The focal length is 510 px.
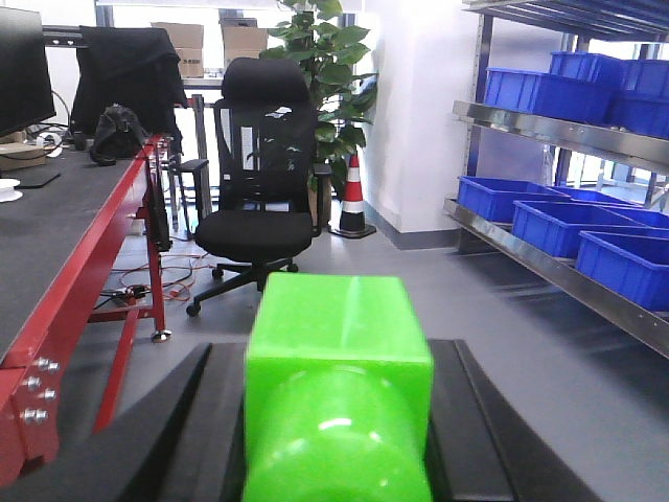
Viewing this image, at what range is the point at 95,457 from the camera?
0.072m

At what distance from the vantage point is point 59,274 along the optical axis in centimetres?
86.8

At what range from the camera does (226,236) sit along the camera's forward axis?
203.7 cm

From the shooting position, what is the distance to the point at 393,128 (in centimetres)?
290.9

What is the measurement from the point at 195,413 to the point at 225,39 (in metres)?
3.126

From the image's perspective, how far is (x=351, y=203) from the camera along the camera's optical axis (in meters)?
3.117

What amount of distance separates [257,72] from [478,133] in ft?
3.931

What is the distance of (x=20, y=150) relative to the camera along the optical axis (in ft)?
5.184

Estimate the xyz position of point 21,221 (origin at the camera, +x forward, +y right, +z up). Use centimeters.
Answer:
(112.2, -65.9, 1.6)

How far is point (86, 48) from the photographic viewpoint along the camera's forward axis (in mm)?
1971

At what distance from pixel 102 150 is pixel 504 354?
1.643m

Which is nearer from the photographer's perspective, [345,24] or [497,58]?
[497,58]

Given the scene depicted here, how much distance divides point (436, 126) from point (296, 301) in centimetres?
276.2

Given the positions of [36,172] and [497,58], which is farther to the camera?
[497,58]

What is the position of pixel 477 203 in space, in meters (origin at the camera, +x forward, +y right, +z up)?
(2.520, 0.743, 0.123)

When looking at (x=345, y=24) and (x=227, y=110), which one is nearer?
(x=227, y=110)

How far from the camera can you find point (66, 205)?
122.9 centimetres

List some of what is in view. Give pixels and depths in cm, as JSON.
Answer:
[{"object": "bright green block", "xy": [337, 345], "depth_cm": 8.6}]
